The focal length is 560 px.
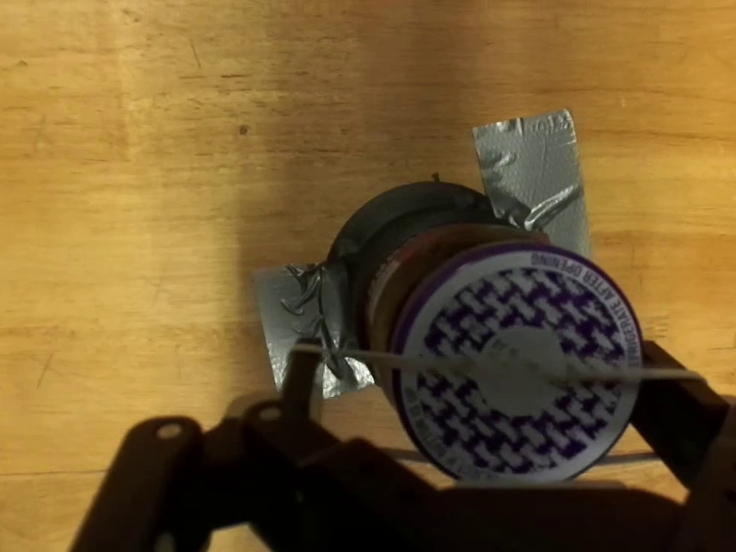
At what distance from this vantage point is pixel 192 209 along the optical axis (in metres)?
0.260

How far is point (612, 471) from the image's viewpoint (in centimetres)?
29.3

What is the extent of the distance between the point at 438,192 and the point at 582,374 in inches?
5.27

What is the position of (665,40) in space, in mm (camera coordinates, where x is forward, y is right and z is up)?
(262, 137, 109)

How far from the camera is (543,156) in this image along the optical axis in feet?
0.874

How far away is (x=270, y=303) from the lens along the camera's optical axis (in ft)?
0.878

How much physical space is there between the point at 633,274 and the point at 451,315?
0.176m

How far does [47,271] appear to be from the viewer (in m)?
0.260

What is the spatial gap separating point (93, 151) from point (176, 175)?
38 millimetres

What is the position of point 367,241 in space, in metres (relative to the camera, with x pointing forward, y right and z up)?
(0.256, 0.000, 0.016)

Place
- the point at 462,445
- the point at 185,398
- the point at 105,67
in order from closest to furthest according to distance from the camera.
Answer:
1. the point at 462,445
2. the point at 105,67
3. the point at 185,398

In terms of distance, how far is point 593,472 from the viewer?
293mm

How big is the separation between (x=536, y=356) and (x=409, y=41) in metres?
0.171

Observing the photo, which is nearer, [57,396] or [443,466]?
[443,466]

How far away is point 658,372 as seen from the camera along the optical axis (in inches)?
5.48

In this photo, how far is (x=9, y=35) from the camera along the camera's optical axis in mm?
245
